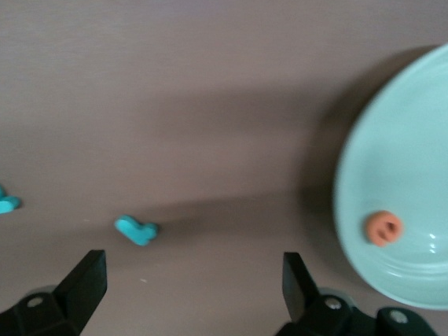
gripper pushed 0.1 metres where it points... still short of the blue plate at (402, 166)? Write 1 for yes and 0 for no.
0
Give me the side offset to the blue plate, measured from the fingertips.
right by 0.144 metres
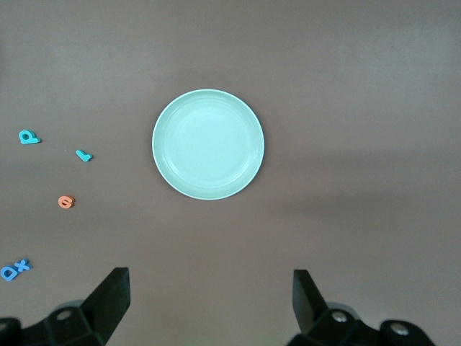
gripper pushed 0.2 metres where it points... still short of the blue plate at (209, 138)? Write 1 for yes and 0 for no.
1
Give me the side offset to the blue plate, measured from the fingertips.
left by 0.028 metres
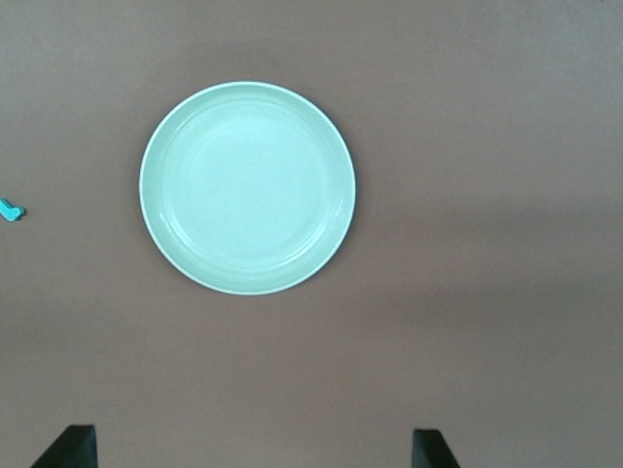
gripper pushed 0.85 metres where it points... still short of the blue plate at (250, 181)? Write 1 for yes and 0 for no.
0
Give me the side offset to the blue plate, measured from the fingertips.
left by 0.028 metres
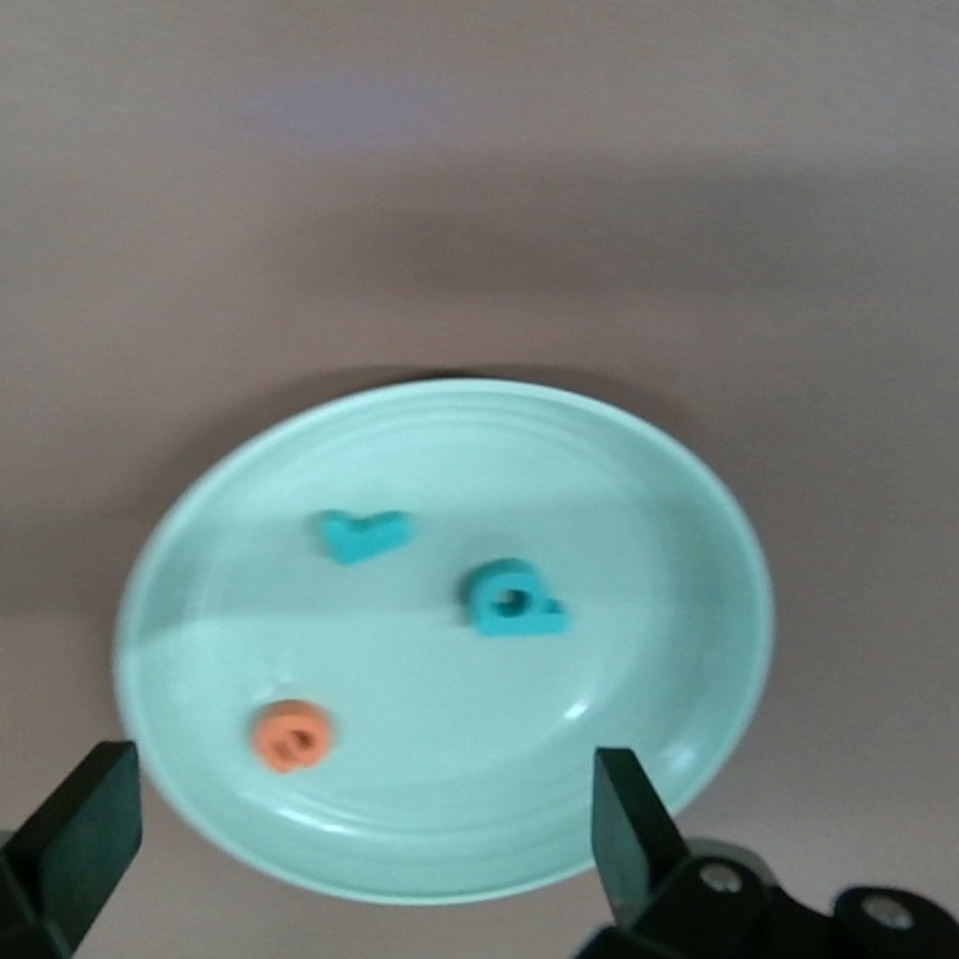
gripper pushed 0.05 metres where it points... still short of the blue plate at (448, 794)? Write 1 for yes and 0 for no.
1
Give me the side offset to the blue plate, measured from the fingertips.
right by 0.021 metres
